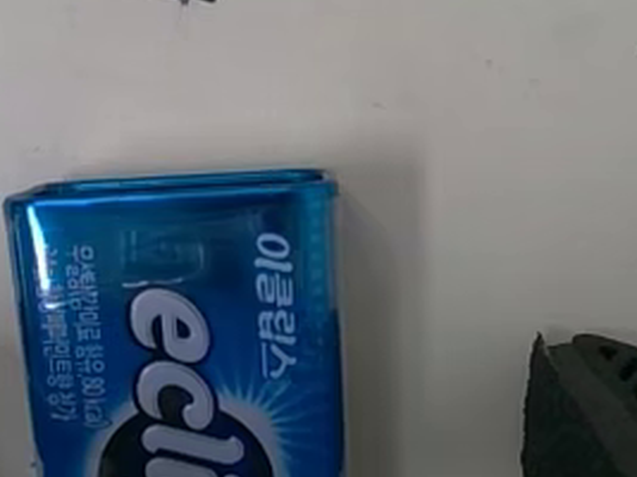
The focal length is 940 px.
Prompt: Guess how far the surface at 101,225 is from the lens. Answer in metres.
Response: 0.104

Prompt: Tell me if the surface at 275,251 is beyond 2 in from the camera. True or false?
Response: true

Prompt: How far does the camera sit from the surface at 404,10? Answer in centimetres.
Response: 11.2

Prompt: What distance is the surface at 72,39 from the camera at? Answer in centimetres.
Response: 11.5

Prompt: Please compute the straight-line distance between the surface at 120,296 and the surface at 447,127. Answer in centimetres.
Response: 4.4

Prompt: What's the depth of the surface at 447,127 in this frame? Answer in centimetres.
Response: 11.5

